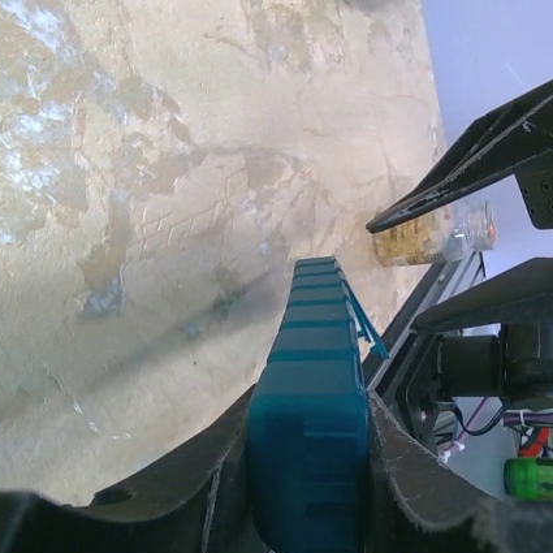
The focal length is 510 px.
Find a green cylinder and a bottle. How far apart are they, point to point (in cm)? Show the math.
Green cylinder: at (532, 478), depth ≈ 80.7 cm
Bottle: at (448, 233), depth ≈ 40.8 cm
Difference in the image plane ≈ 39.2 cm
Depth difference = 80.7 - 40.8 = 39.9 cm
Distance = √(difference in the image plane² + depth difference²) = √(39.2² + 39.9²) = 55.9 cm
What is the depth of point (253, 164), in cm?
28.9
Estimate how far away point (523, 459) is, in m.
0.83
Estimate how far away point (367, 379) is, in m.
0.41
